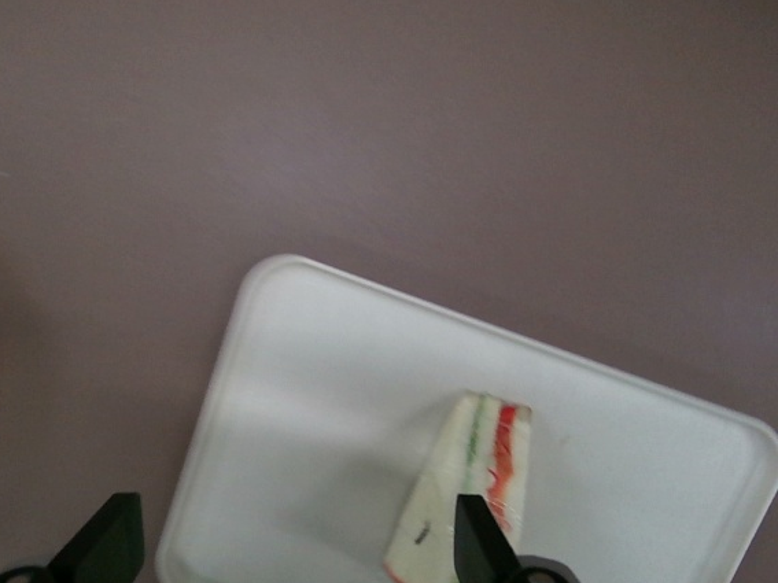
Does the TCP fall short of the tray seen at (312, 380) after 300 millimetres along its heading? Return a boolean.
false
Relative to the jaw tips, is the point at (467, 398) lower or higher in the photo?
higher
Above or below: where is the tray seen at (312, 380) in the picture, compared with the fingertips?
above
